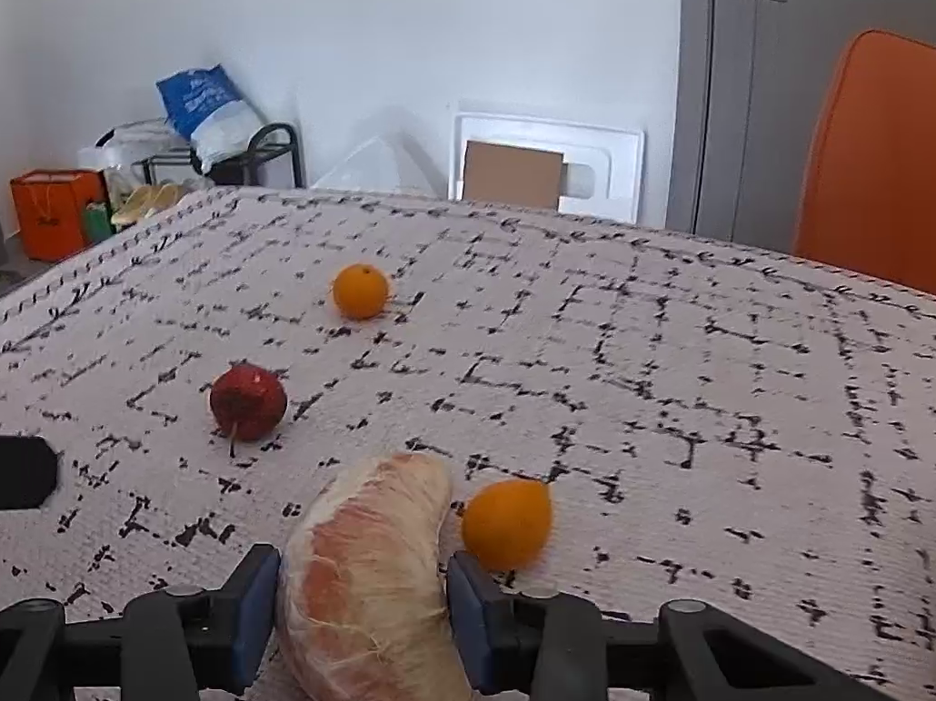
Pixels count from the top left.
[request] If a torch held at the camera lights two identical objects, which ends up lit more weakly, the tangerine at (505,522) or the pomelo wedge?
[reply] The tangerine
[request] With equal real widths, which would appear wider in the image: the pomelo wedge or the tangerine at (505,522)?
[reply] The pomelo wedge
